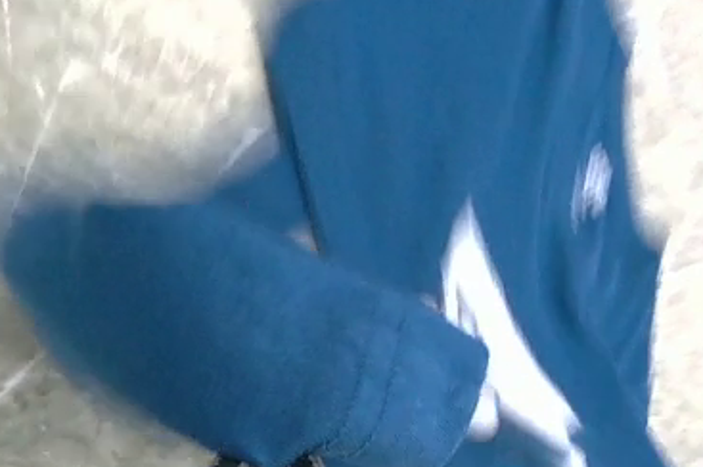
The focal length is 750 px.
Projected onto the approach axis, the distance from the fingertips to the blue fabric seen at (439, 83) comes to 26.9 cm.
Taken left-right from the claw, the blue fabric is located 7.0 cm to the right.
